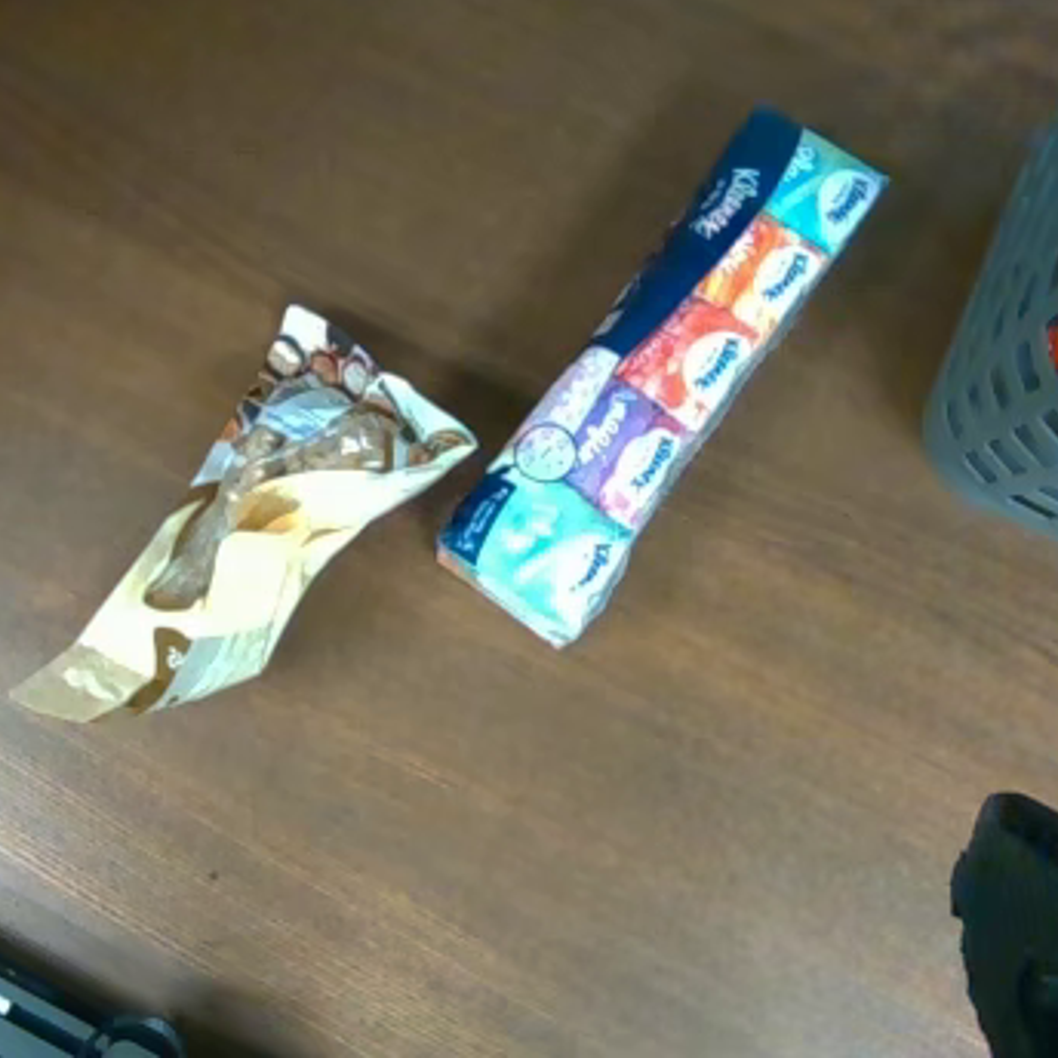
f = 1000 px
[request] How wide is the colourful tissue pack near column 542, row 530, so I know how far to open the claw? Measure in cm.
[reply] 6.6cm.
